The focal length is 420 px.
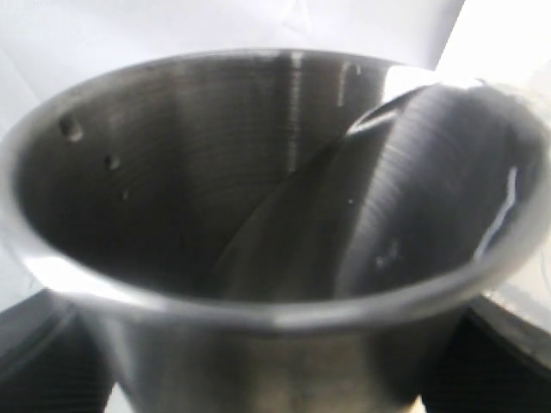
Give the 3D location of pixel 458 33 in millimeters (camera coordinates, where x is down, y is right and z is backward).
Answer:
(-185, 222, -515)

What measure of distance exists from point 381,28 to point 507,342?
0.48 metres

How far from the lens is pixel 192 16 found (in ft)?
1.32

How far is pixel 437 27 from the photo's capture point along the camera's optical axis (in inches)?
21.06

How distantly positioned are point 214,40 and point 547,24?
0.31m

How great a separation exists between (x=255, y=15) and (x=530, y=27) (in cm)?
26.5

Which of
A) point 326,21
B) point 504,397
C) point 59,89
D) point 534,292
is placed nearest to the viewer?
point 504,397

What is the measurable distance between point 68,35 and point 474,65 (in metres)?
0.40

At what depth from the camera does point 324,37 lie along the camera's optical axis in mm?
462

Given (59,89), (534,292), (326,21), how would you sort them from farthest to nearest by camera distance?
(326,21) > (59,89) > (534,292)

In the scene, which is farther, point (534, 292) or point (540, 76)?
point (540, 76)

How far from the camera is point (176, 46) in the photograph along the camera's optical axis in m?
0.40

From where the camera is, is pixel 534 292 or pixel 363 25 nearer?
pixel 534 292

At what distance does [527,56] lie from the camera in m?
0.39

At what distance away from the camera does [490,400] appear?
77 millimetres

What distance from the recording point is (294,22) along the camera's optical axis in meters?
0.45

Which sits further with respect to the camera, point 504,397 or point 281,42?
point 281,42

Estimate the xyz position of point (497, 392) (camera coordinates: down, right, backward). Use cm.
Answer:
(3.6, 3.9, -7.5)

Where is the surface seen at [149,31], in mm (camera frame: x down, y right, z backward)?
(-141, -113, -386)

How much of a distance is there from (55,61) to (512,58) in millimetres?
413

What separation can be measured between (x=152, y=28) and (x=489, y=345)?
1.264 ft

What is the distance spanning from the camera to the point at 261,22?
43.1cm

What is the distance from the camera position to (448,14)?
1.780 ft
